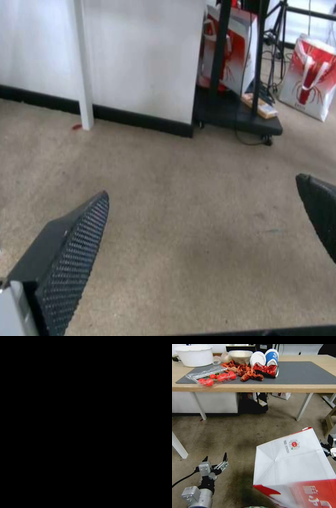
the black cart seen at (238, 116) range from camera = 41 inches
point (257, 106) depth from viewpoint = 41 inches
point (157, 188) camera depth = 30 inches
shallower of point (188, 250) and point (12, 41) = point (188, 250)
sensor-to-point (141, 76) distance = 36 inches
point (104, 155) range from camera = 34 inches
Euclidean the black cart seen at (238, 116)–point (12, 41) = 38 inches
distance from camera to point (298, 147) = 42 inches
